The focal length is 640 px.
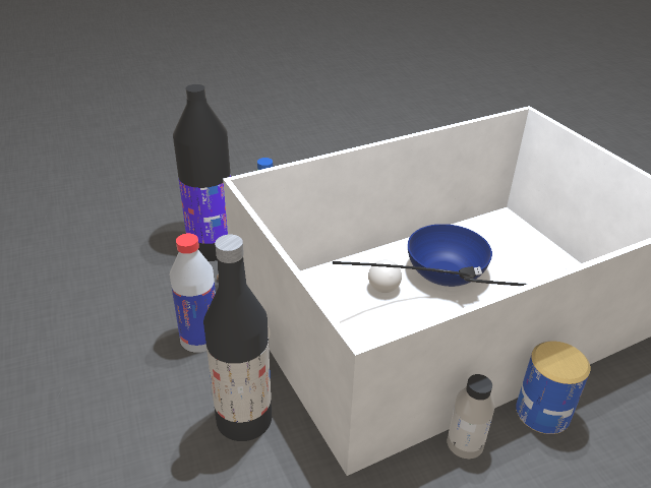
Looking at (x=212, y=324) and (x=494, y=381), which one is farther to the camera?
(x=494, y=381)

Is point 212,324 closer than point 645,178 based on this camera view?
Yes

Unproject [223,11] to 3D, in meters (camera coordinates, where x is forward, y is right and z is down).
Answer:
(2.298, -0.365, -0.831)

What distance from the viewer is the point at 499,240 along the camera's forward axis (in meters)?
1.22

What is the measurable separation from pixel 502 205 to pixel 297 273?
0.66m

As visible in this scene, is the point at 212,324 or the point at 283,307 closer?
the point at 212,324

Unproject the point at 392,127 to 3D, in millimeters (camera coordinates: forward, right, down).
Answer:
(1596, 165, -289)

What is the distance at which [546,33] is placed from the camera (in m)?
2.19

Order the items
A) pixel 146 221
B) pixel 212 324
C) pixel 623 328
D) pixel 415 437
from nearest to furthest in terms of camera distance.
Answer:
1. pixel 212 324
2. pixel 415 437
3. pixel 623 328
4. pixel 146 221

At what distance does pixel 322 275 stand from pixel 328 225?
0.09 metres

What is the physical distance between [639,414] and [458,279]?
32.5 cm

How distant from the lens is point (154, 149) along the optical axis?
1.48m

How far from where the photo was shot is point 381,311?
1055 millimetres

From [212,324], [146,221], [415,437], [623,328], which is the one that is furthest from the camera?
[146,221]

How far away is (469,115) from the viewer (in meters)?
1.66

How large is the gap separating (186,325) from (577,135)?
0.72 meters

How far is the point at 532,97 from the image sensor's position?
176.1cm

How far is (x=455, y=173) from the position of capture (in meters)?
1.19

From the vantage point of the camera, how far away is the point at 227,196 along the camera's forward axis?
3.178 ft

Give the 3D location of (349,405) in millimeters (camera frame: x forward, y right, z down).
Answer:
(738, 27, 185)

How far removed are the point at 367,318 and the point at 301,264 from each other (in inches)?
6.45

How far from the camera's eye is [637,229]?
1.04m

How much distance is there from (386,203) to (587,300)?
40.1 cm
